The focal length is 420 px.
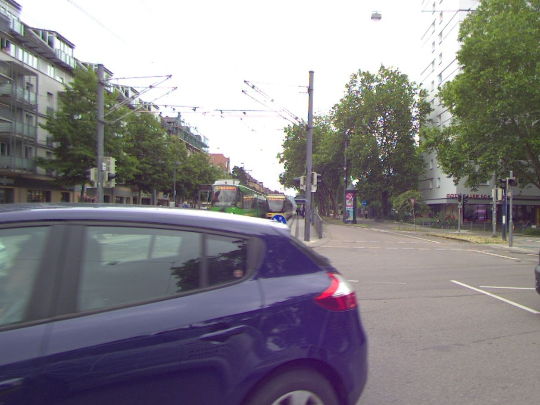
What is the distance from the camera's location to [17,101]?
3833cm

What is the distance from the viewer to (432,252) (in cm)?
1458

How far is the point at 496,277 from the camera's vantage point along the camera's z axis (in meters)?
9.28

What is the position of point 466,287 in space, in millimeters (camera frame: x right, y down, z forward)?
(3903, 1610, 7996)

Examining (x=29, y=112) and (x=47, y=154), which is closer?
(x=29, y=112)

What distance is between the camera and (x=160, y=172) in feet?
178

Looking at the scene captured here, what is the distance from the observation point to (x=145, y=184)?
184 feet

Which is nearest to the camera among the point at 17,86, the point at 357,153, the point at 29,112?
the point at 17,86

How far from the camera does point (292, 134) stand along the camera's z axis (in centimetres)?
7519

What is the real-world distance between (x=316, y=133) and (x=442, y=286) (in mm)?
66885

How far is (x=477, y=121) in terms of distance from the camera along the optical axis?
33703 millimetres

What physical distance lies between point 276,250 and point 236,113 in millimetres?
19538

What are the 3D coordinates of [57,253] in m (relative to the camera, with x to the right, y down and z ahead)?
(-0.90, 0.21, 1.94)

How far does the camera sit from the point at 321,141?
7166 cm

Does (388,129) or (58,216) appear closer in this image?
(58,216)

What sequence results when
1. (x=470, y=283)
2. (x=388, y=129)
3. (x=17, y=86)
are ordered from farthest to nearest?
(x=388, y=129), (x=17, y=86), (x=470, y=283)

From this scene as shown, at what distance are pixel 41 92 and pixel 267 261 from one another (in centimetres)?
4709

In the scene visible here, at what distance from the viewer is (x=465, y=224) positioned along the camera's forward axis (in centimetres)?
4387

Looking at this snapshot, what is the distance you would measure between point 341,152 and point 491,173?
26.9 metres

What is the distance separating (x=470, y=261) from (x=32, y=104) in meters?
38.9

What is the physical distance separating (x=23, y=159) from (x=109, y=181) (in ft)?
70.1

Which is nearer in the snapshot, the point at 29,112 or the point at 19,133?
the point at 19,133

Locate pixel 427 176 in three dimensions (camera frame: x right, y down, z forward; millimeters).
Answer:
(23218, -3668, 60320)
